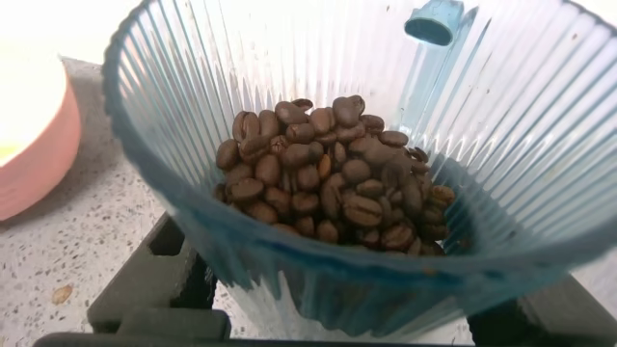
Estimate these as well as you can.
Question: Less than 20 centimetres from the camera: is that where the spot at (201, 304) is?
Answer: yes

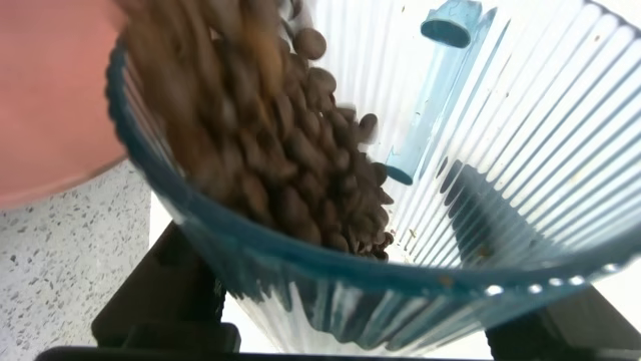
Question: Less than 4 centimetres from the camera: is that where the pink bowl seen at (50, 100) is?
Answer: no

